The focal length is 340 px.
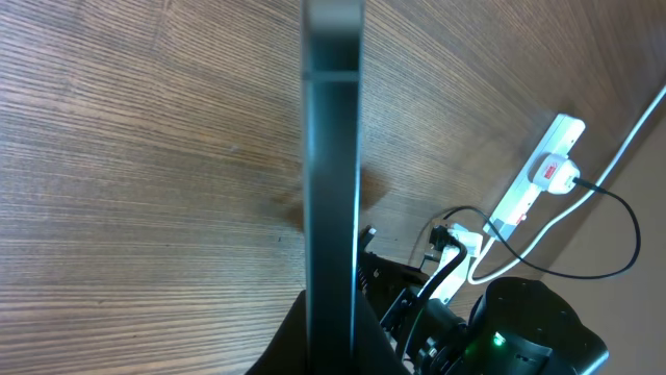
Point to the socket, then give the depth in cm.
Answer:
(563, 135), 47.2 cm

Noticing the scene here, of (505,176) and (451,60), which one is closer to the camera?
(451,60)

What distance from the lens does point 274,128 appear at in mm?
266

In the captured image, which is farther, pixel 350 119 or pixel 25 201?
pixel 25 201

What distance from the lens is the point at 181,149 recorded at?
0.238 metres

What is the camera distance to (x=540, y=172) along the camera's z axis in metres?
0.471

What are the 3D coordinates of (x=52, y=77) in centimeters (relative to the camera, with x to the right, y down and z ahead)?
(-15.5, -6.1, 18.4)

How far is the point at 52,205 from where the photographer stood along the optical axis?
0.700 feet

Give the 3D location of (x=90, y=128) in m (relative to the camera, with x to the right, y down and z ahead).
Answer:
(-0.149, -0.037, 0.204)

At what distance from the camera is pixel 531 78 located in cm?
40.4

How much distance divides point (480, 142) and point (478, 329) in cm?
25.8

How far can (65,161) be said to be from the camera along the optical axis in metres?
0.206

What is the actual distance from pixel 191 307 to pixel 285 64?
0.233m

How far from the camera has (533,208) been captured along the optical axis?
23.29 inches

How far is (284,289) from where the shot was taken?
36.4cm

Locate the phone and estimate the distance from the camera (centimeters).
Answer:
(333, 156), 5.2 centimeters

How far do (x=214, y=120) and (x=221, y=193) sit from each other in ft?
0.198

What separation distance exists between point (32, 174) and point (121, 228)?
63 millimetres

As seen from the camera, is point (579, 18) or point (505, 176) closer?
point (579, 18)
